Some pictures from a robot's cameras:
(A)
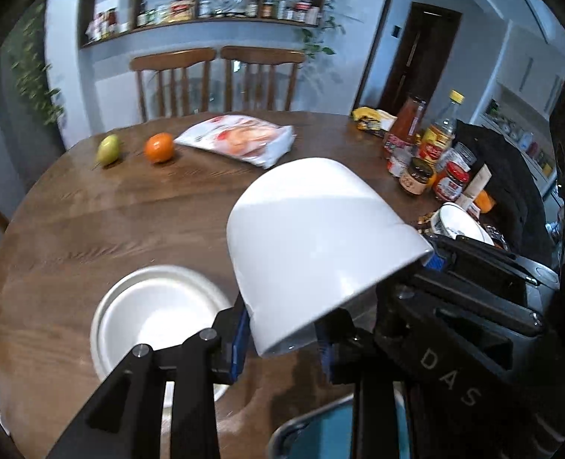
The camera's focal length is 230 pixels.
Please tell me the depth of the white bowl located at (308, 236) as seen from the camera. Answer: 7.9 cm
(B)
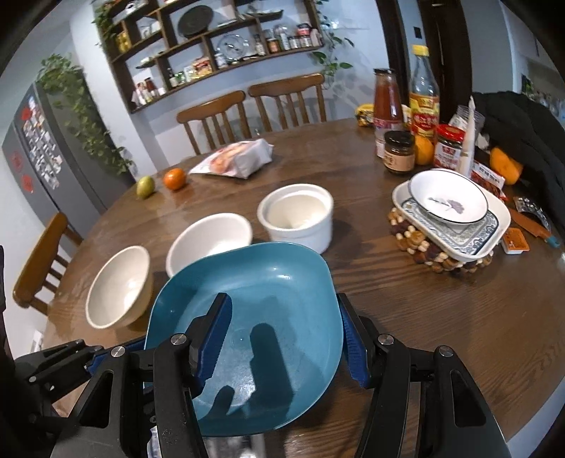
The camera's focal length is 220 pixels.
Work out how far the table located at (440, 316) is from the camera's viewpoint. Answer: 17.1 cm
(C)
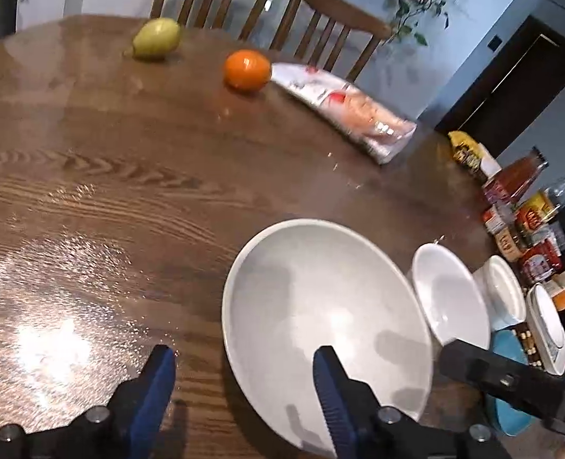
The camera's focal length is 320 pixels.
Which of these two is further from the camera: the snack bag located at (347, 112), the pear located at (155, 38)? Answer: the snack bag
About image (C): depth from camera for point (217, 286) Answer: 21.1 cm
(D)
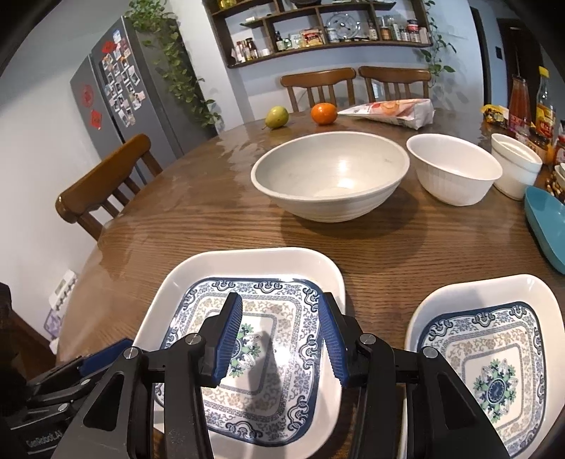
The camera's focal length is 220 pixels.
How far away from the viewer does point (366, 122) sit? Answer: 41.4 cm
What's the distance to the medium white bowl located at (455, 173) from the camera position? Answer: 13.5 cm
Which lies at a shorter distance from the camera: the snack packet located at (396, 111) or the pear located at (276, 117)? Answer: the snack packet
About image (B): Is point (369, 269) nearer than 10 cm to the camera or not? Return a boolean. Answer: false
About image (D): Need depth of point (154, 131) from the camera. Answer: 101.6 cm
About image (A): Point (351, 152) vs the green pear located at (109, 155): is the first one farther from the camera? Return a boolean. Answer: true
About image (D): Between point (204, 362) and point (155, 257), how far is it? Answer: 21.1 cm
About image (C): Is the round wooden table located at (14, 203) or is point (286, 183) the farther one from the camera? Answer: point (286, 183)
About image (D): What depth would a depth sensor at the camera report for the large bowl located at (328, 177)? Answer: 22.9 cm
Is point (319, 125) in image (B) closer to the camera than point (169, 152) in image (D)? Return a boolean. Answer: true
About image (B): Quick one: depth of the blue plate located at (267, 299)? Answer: 14.9 cm
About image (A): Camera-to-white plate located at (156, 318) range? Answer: 20.3 cm
